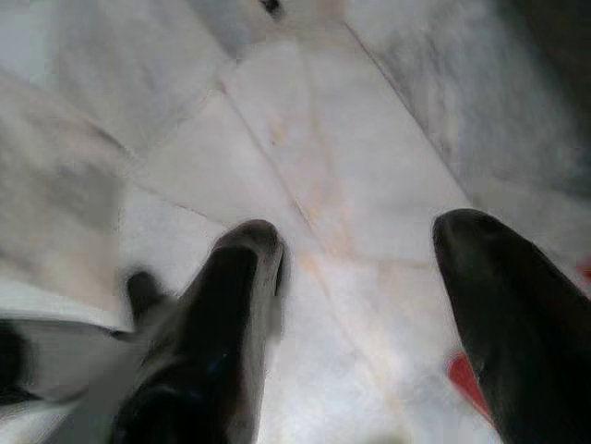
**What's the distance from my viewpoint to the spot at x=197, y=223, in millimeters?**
I'd say 659 mm.

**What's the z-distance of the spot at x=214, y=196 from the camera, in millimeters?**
It's about 655 mm away.

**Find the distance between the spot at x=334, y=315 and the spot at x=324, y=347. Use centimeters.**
It comes to 6.1 cm.

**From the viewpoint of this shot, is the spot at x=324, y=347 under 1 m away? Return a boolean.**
true

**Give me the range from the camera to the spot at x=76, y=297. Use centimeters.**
That's 67.8 cm.

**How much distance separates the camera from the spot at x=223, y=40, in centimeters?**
It's roughly 63.9 cm from the lens.

